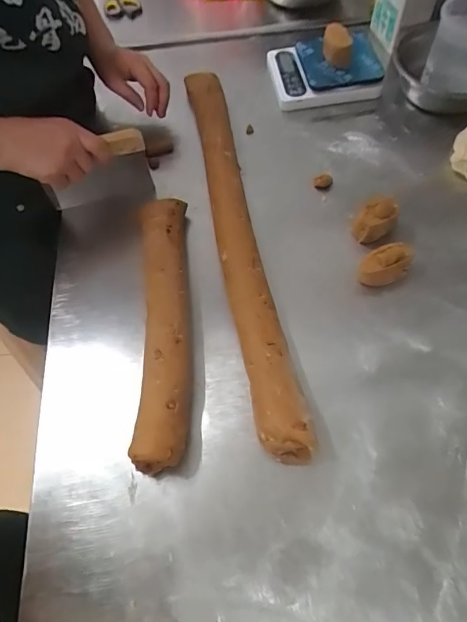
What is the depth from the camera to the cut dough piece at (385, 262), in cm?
55.0
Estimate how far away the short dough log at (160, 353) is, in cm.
53.3
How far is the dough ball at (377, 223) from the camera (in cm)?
58.3
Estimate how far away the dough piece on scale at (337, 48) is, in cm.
70.3
